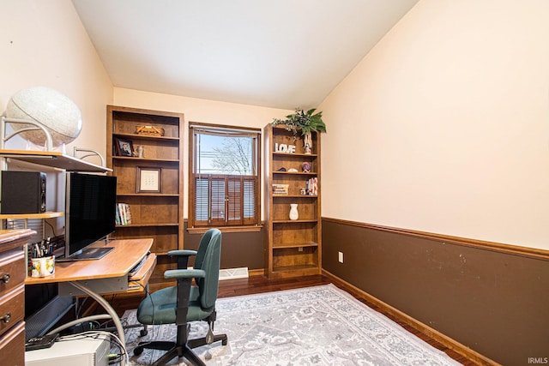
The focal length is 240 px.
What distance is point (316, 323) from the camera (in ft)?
7.06

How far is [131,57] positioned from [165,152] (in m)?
1.17

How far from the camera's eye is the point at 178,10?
203 centimetres

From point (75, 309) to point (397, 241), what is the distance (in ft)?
9.77

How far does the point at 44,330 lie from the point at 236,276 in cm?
208

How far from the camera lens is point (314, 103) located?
3750 mm

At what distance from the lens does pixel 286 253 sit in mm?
3695

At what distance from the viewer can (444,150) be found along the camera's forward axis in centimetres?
190

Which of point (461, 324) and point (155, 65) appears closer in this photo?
point (461, 324)

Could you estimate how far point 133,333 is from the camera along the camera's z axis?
1995 mm

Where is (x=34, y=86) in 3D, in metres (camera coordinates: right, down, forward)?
(-1.46, -0.59, 1.44)

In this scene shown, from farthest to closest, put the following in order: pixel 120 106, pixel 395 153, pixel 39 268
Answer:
pixel 120 106, pixel 395 153, pixel 39 268

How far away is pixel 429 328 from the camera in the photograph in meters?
1.97

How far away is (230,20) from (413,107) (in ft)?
6.10

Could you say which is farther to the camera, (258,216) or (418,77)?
(258,216)

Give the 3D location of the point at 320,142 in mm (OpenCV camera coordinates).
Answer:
(725, -637, 3725)

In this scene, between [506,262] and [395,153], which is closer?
[506,262]

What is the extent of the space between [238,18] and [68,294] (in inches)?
95.1

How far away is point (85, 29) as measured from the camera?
7.08 feet

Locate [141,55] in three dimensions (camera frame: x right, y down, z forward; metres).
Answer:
(-1.43, -1.38, 2.54)

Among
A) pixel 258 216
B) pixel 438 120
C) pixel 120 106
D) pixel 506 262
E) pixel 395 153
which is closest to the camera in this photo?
pixel 506 262

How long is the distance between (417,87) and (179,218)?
2961mm

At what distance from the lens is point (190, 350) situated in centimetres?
161
